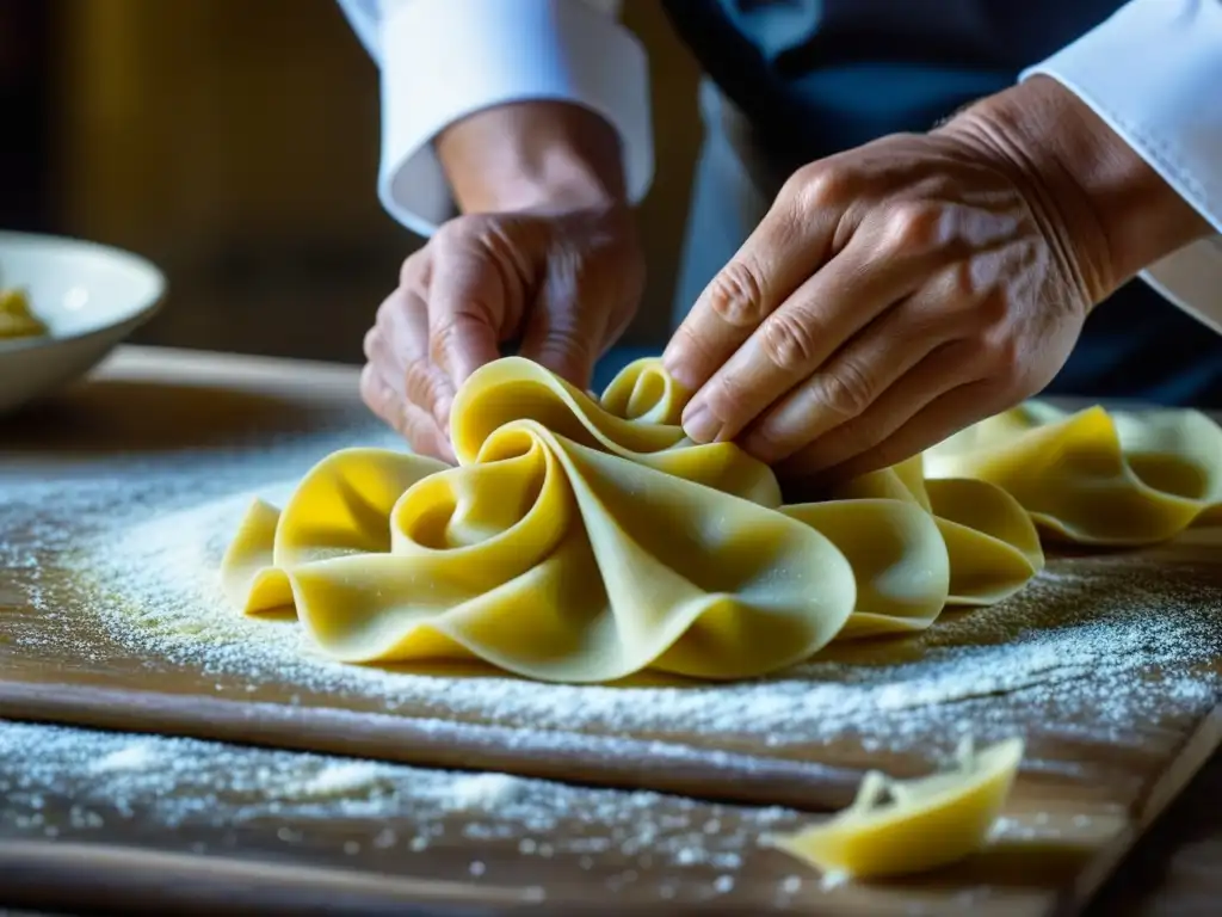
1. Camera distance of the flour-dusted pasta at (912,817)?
65.4 cm
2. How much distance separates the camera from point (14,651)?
81.1 cm
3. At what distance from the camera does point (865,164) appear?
83.4 cm
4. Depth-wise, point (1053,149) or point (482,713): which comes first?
point (482,713)
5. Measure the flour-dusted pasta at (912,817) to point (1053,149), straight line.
31.7 cm
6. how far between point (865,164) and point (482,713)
23.9 cm
